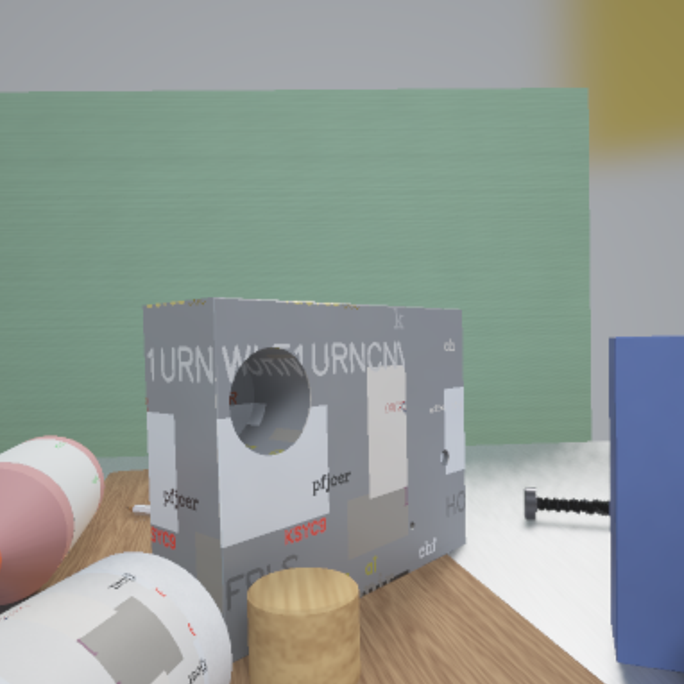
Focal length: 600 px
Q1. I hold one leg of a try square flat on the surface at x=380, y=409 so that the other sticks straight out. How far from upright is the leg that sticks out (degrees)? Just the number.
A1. 90

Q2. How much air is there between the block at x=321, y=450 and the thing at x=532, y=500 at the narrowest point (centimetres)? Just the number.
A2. 6

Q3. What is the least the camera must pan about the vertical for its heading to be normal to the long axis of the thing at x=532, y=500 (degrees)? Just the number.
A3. 19

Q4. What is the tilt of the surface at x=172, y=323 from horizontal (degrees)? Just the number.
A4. 90

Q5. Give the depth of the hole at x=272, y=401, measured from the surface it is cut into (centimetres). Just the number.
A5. 4

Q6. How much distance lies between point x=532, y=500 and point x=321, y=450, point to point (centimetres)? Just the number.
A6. 20

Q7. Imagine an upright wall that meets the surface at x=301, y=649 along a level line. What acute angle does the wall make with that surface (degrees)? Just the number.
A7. 0

